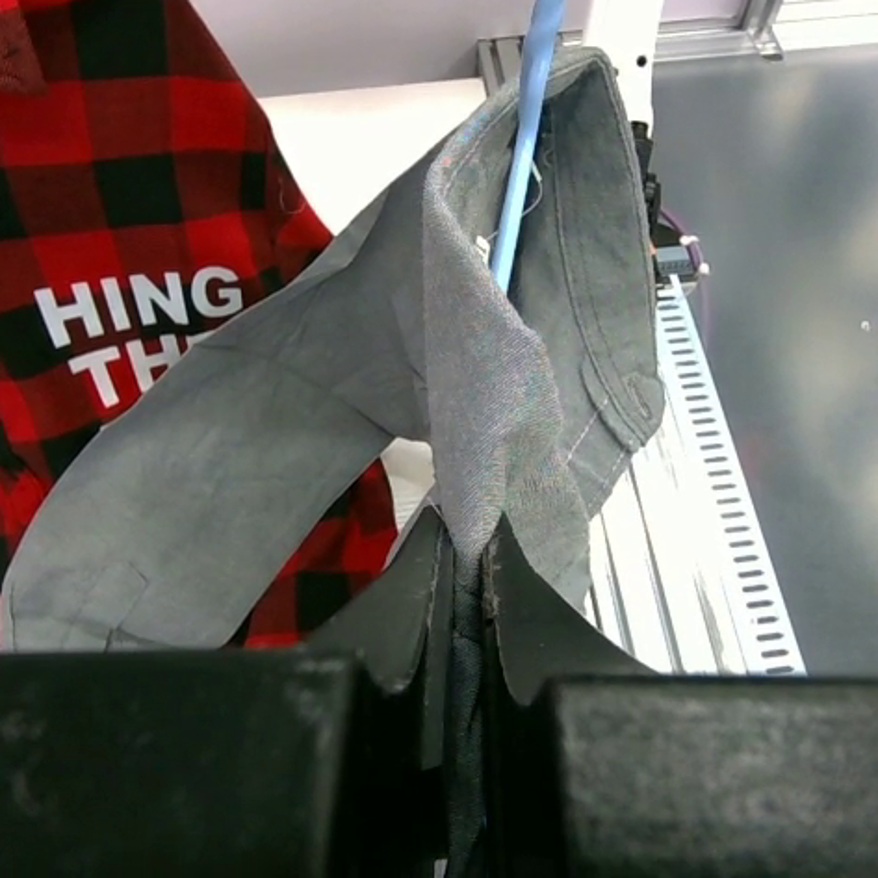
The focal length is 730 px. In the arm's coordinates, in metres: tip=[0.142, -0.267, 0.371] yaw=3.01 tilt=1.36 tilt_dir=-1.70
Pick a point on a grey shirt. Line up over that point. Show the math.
Grey shirt: at (487, 377)
Where the gripper would land: (463, 526)
Error right in the image ≈ 0.006 m
Error up in the image ≈ 0.017 m
Image right, in the arm's axes = (cos(yaw), sin(yaw)) = (cos(3.01), sin(3.01)) = (-0.991, 0.131)
Image up, in the arm's axes = (-sin(yaw), cos(yaw)) = (-0.131, -0.991)
Move = error right × image right + error up × image up = 0.006 × (-0.991, 0.131) + 0.017 × (-0.131, -0.991) = (-0.008, -0.016) m
New position = tip + move = (0.142, -0.267) + (-0.008, -0.016) = (0.134, -0.283) m
Distance to move = √((-0.008)² + (-0.016)²) = 0.018 m
Lined up before the move (within 0.02 m)? 0.018 < 0.02, so yes
